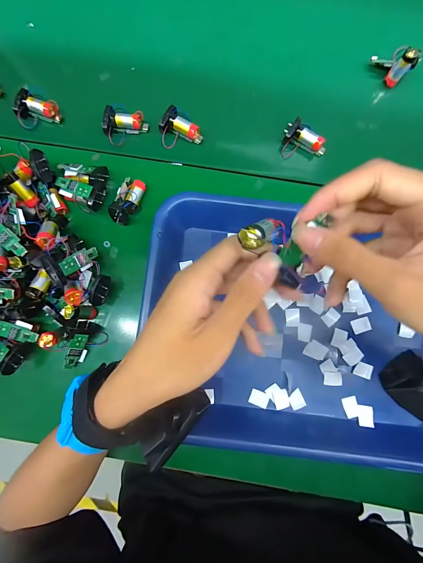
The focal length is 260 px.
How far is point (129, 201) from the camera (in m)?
0.292
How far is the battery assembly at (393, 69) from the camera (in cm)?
32.1
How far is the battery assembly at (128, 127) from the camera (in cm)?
32.2
